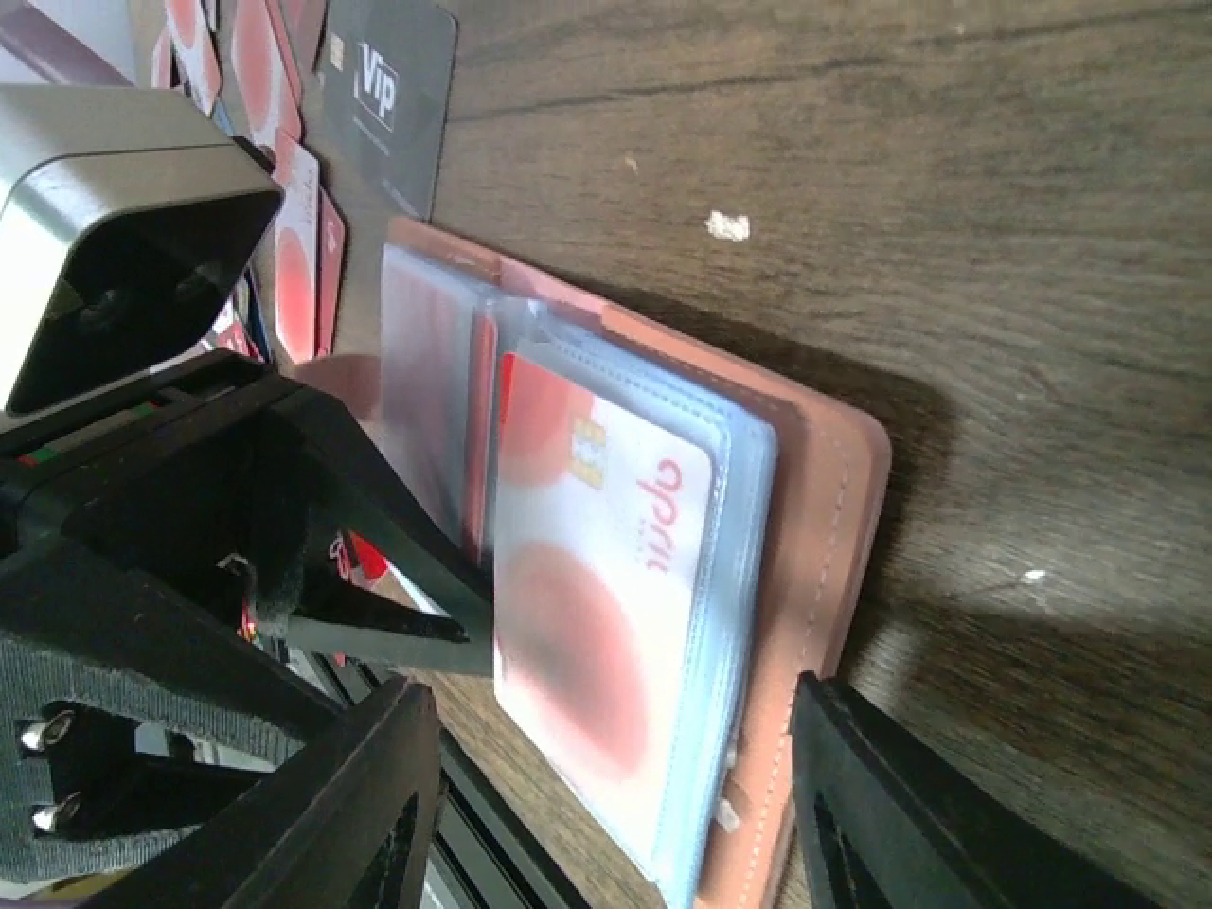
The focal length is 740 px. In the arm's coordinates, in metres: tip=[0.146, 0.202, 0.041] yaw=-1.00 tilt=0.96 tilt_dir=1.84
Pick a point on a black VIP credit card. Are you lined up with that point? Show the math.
Black VIP credit card: pixel (389, 57)
Spot straight below the gripper: (723, 677)
Error right in the image ≈ -0.132 m
Error up in the image ≈ 0.118 m
Image right, in the arm's axes = (cos(yaw), sin(yaw)) = (cos(-1.00), sin(-1.00)) = (0.540, -0.841)
Image up, in the arm's axes = (-sin(yaw), cos(yaw)) = (0.841, 0.540)
Move = error right × image right + error up × image up = -0.132 × (0.540, -0.841) + 0.118 × (0.841, 0.540) = (0.028, 0.175) m
Target = tip + move = (0.146, 0.202) + (0.028, 0.175) = (0.174, 0.377) m
Length of the move = √(0.028² + 0.175²) = 0.177 m
Lined up (within 0.02 m)? 0.177 ≥ 0.02, so no
